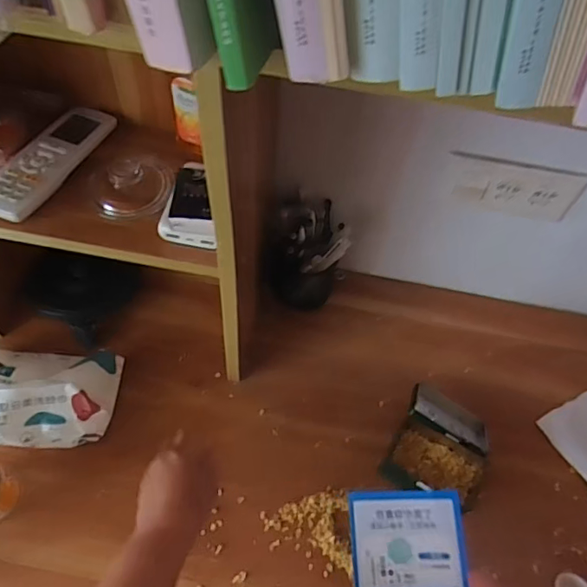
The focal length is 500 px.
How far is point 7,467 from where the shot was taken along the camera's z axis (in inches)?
21.81

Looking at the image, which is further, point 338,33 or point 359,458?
point 359,458

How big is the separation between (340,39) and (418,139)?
328mm

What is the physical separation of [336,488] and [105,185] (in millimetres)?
415

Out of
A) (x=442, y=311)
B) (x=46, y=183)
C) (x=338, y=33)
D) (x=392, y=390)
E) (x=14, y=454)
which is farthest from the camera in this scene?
(x=442, y=311)

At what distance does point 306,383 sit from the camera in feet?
2.111

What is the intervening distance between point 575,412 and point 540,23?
1.901 ft

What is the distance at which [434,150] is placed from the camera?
20.57 inches

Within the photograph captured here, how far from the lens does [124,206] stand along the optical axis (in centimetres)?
48.7

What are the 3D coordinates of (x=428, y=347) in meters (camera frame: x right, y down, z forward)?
(0.184, 0.074, 0.684)

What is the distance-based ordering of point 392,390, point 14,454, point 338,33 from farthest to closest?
point 392,390 → point 14,454 → point 338,33

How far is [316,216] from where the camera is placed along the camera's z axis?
0.626 meters

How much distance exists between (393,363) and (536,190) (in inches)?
10.78

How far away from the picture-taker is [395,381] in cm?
65.7

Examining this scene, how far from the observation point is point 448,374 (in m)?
0.669

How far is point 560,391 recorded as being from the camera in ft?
2.199

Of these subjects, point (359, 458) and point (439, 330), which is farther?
point (439, 330)

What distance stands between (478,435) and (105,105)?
0.568m

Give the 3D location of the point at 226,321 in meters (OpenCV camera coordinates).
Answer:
(-0.069, 0.029, 0.516)

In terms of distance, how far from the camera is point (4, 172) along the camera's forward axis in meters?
0.464

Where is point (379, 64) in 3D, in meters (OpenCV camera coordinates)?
(0.039, -0.105, 0.229)

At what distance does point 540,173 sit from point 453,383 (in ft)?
0.938

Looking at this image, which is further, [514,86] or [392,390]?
[392,390]
